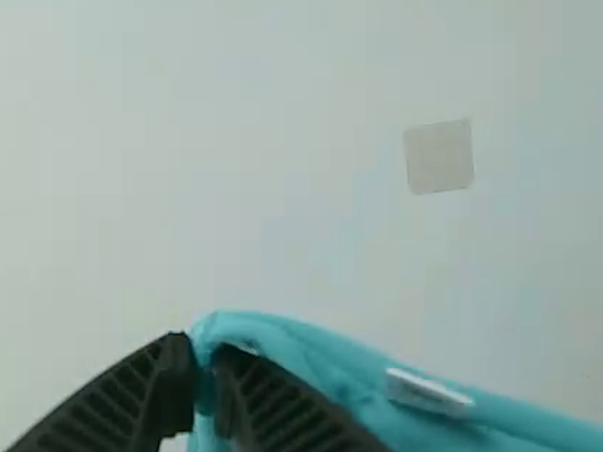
Pixel (x=34, y=265) appears at a camera distance of 19.4in.
Measured in 3D, the distance from pixel (x=34, y=265) to pixel (x=358, y=38) is 11.8in.
The scene depth at pixel (x=231, y=197) is 20.2in.
Measured from the camera, the farther of pixel (x=112, y=429) and pixel (x=264, y=222) is pixel (x=264, y=222).
Pixel (x=358, y=38) is at a depth of 19.5in.
